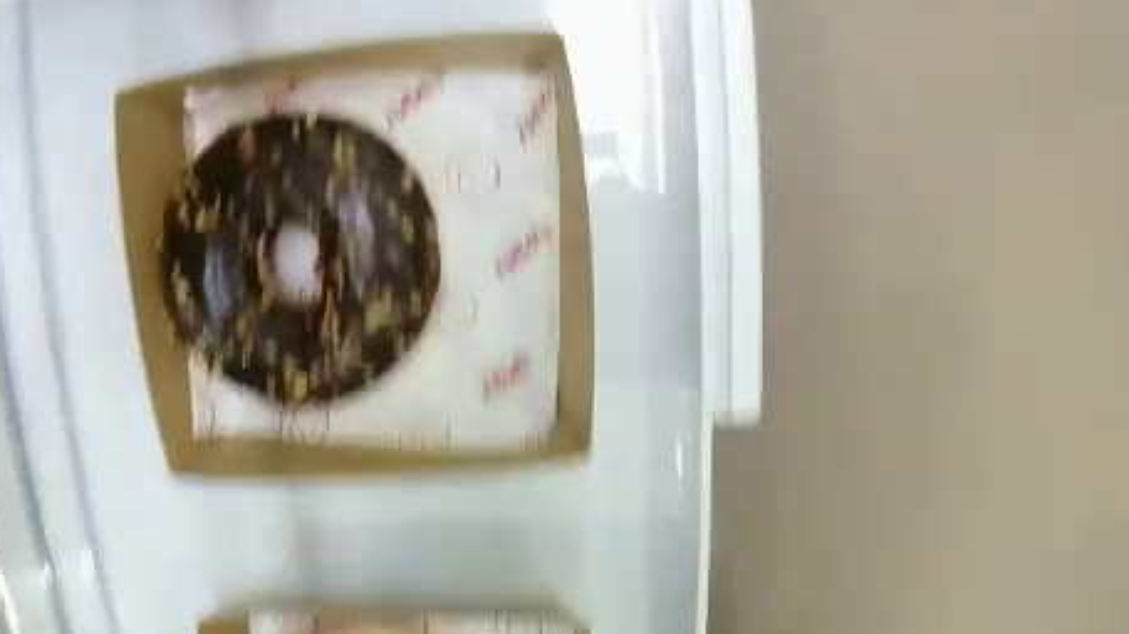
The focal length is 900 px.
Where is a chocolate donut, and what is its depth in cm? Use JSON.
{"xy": [313, 172], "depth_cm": 26.2}
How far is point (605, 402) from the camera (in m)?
0.304
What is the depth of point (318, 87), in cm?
26.9
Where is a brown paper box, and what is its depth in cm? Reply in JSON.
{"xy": [152, 159], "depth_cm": 26.9}
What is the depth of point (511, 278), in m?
0.294
